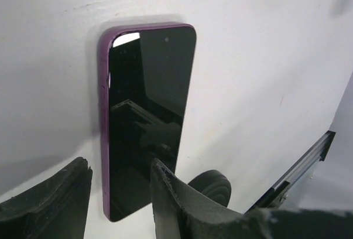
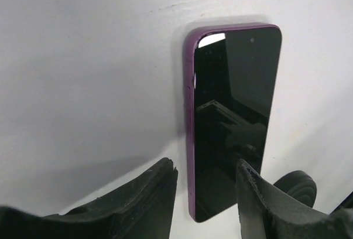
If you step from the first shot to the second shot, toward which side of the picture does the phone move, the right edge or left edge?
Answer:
right edge
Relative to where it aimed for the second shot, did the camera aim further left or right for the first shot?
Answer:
right
